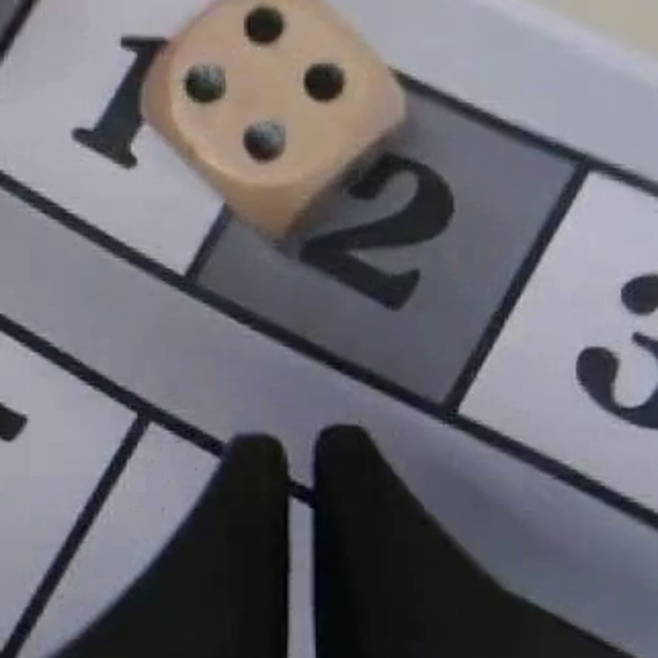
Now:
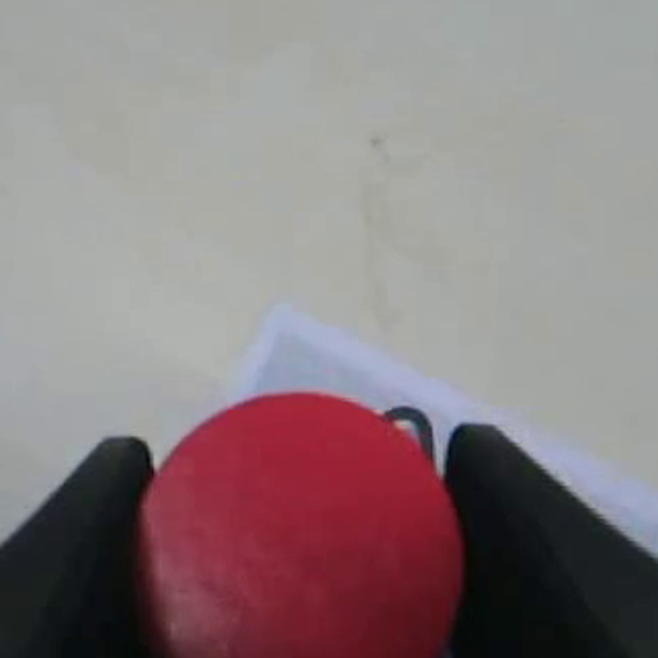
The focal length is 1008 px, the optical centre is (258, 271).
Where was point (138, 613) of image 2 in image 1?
on the gripper
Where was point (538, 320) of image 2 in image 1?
out of view
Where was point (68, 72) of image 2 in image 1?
out of view
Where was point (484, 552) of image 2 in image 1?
on the gripper
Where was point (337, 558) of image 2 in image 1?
out of view
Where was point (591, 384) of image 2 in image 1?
out of view
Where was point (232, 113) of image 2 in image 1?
out of view
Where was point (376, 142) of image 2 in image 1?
out of view
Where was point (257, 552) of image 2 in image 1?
out of view
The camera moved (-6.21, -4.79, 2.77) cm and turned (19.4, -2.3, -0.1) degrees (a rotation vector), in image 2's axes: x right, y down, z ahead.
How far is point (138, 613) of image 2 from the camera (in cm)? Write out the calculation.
Match in image 1: it moves with the camera, so can't triangulate
Depth by eye ≈ 10.1 cm
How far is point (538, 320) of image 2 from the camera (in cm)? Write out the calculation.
Match in image 1: out of view, so can't triangulate
Depth by eye ≈ 16.8 cm
